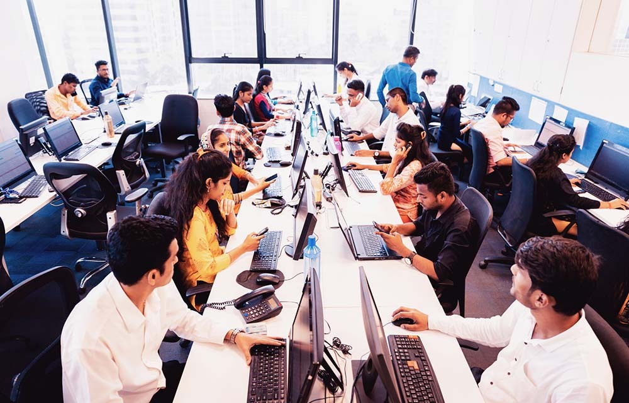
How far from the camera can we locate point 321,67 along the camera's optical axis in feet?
23.2

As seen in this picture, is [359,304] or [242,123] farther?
[242,123]

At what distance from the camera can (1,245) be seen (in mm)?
2283

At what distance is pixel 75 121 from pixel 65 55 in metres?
2.27

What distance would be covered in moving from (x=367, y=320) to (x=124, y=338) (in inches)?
32.7

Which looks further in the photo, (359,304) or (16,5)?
(16,5)

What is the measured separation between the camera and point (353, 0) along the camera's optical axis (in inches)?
260

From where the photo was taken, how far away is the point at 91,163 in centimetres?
378

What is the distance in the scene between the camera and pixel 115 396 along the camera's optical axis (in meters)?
1.30

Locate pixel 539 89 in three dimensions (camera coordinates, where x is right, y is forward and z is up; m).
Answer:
(2.44, 4.36, 1.22)

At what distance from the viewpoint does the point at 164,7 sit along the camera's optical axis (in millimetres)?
6527

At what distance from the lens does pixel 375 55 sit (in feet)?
22.9

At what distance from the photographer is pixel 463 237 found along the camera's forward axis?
2102mm

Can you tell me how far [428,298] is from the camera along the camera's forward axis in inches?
77.0

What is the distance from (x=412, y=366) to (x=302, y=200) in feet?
3.42

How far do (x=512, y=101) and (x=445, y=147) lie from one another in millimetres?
1025

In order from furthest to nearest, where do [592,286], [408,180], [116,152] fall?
[116,152] → [408,180] → [592,286]

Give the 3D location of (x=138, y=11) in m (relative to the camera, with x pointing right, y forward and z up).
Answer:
(-2.87, 6.57, 3.11)

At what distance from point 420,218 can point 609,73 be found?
2290mm

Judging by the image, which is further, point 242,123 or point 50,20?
point 50,20

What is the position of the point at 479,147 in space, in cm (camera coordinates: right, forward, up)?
(158, 384, 52)

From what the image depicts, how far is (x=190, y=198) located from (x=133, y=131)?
199 centimetres

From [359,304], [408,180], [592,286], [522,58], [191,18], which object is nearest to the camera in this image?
[592,286]
